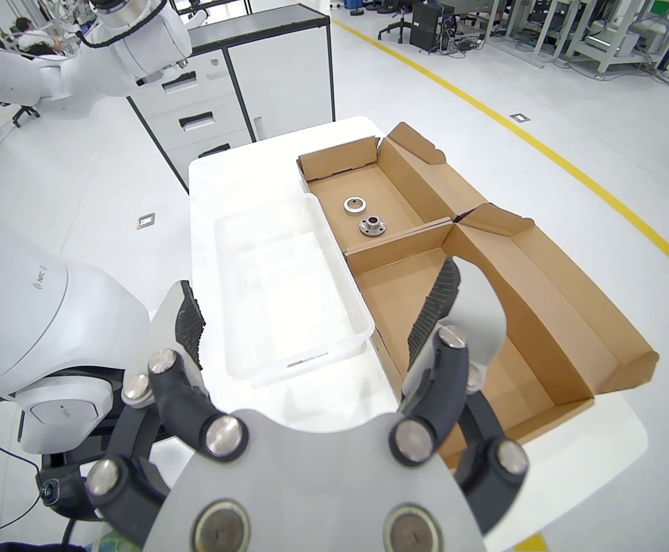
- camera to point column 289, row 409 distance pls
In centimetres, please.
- 37cm.
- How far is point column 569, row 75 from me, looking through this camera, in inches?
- 91in.
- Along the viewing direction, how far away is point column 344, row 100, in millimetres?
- 2380mm.
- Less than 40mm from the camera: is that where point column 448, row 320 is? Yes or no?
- No.
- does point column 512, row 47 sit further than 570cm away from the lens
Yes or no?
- No.
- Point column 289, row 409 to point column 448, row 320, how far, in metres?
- 0.36m.
